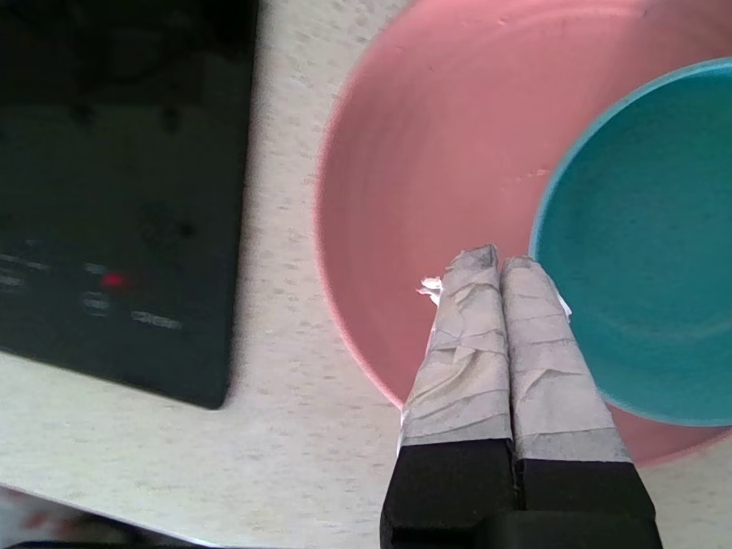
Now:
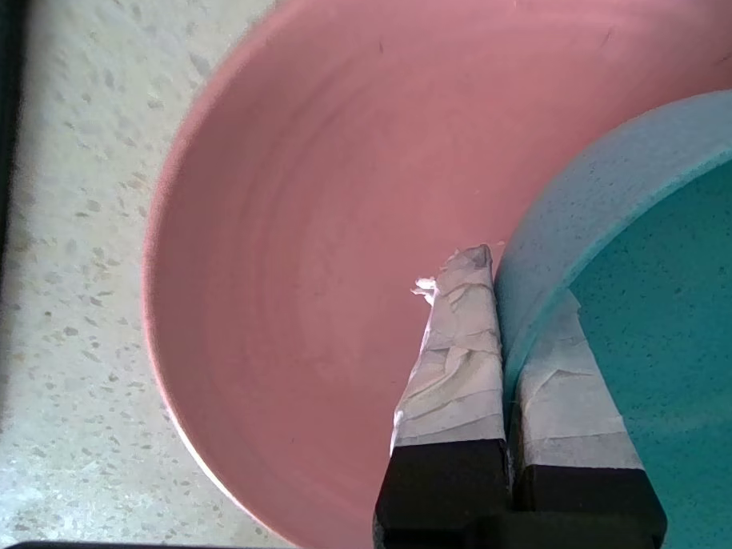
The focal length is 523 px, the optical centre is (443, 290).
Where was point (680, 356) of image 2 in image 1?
[712, 231]
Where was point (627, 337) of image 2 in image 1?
[661, 221]
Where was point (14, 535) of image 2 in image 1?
[249, 463]
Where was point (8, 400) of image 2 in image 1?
[243, 350]
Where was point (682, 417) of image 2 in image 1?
[731, 284]
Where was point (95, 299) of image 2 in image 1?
[290, 265]
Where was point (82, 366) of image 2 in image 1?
[284, 318]
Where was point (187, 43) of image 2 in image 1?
[329, 86]
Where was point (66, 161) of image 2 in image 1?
[270, 174]
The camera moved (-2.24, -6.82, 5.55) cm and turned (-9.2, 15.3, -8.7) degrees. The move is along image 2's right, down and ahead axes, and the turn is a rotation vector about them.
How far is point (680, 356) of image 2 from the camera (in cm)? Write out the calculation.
Match in image 1: (712, 231)
Lens distortion: small
Corrected for the turn = (712, 231) rotated by (9.2, -15.3, 8.7) degrees = (569, 182)
Disparity in y = 182 - 356 = -174 px
Pixels from centre = 182 - 290 = -108 px
Depth = (focal length * move down - pixels from centre * move ahead) / disparity = (523 * (-6.82) - (-108) * 5.55) / (-174) = (-3566.86 - (-599.4)) / (-174) = -2967.46 / (-174) = 17.1 cm
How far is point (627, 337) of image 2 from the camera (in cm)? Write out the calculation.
Match in image 1: (661, 221)
Lens distortion: small
Corrected for the turn = (661, 221) rotated by (9.2, -15.3, 8.7) degrees = (528, 164)
Disparity in y = 164 - 337 = -173 px
Pixels from centre = 164 - 290 = -126 px
Depth = (focal length * move down - pixels from centre * move ahead) / disparity = (523 * (-6.82) - (-126) * 5.55) / (-173) = (-3566.86 - (-699.3)) / (-173) = -2867.56 / (-173) = 16.6 cm
